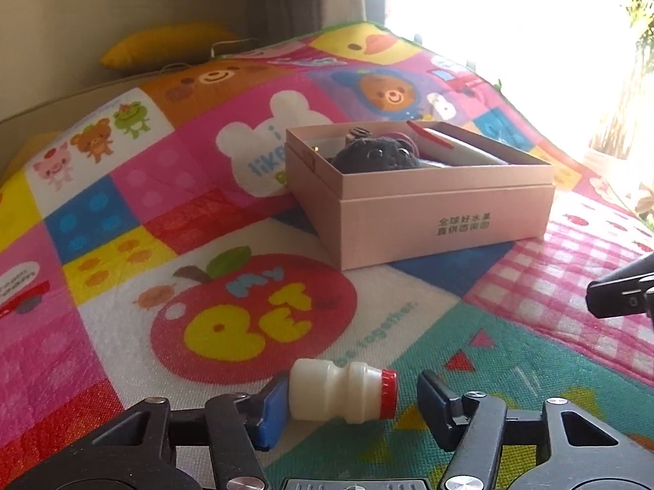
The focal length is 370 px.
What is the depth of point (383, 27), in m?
0.646
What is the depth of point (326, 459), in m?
0.138
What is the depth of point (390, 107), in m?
0.477
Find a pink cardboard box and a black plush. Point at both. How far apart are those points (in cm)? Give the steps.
Pink cardboard box: at (368, 219), depth ~ 24.0 cm
Black plush: at (365, 154), depth ~ 24.0 cm
Offset across the image ~ 4.5 cm
Depth offset = 24.0 - 24.0 = 0.0 cm
Straight-line distance = sqrt(offset across the image**2 + depth offset**2) = sqrt(4.5**2 + 0.0**2) = 4.5 cm
